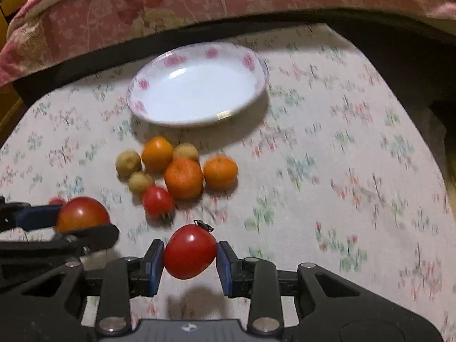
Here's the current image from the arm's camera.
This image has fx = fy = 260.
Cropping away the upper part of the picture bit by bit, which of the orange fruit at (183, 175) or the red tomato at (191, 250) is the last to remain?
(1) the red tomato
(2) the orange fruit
1
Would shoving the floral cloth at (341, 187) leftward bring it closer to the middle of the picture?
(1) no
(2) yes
2
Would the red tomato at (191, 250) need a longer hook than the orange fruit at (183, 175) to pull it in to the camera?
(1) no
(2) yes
1
